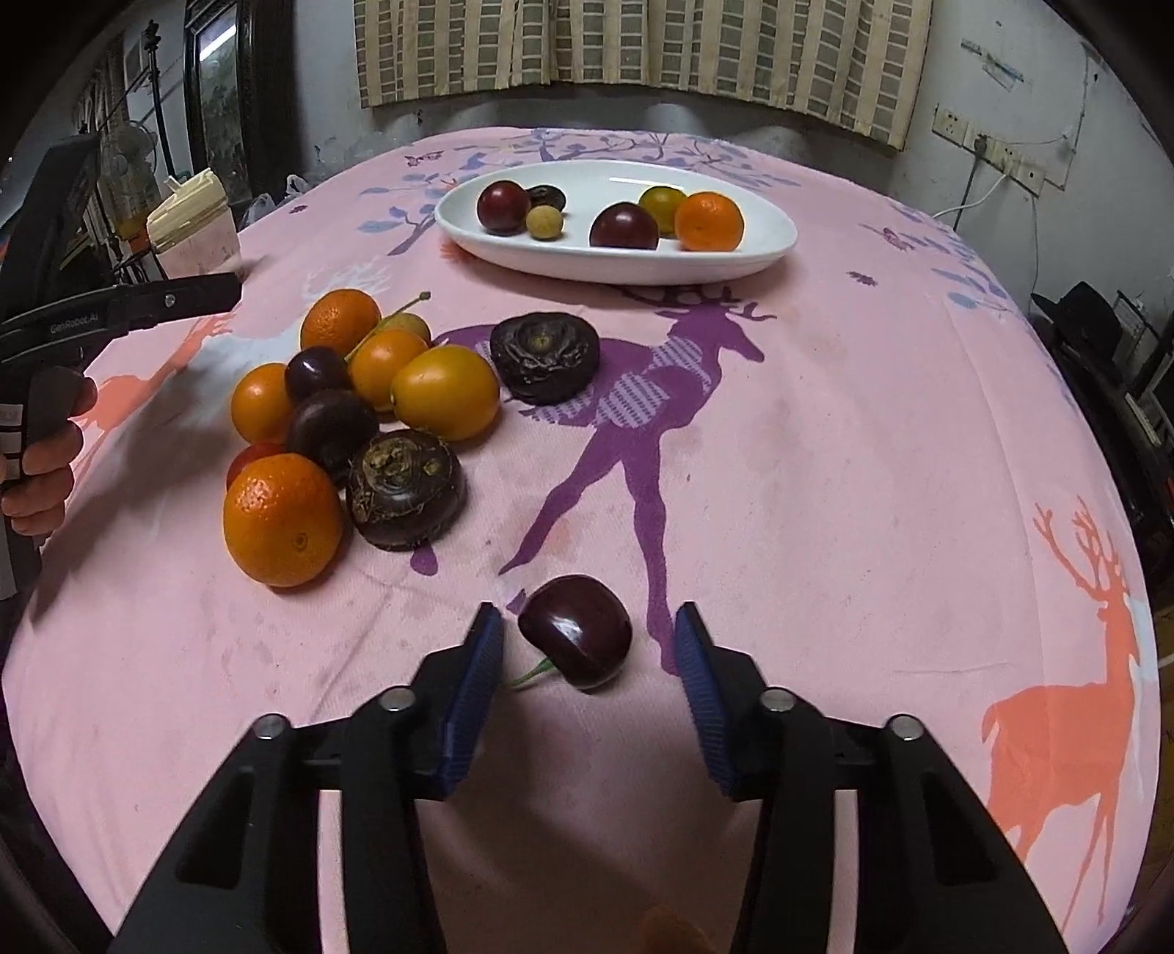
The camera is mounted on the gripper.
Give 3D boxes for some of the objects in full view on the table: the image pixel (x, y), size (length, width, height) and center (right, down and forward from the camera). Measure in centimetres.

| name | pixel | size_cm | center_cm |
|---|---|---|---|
| dark brown water chestnut | [582, 630] | [2.9, 2.7, 1.8] | [-0.3, 4.1, 11.3] |
| dark brown water chestnut | [406, 488] | [3.8, 3.7, 1.8] | [-5.9, 0.6, 14.1] |

